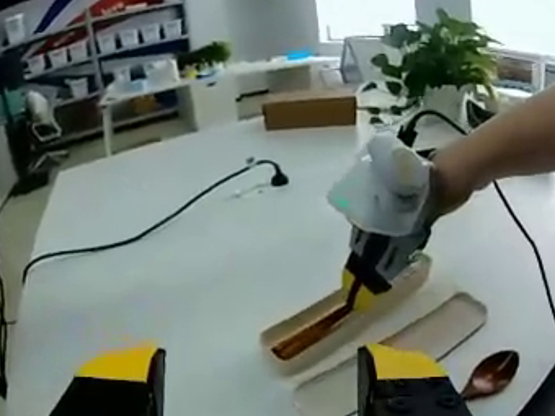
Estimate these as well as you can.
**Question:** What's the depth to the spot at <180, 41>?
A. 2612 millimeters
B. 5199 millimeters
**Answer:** B.

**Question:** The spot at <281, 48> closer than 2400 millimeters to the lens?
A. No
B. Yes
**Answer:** A.

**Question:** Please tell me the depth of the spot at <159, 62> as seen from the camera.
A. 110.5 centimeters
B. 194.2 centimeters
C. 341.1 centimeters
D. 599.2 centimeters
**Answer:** C.

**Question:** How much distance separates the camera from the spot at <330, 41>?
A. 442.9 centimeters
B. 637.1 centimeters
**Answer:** A.

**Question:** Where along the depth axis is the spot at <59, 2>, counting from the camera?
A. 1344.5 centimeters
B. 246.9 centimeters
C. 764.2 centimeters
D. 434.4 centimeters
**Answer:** D.

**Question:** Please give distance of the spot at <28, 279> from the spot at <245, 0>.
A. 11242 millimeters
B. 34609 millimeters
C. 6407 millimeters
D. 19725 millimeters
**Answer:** C.

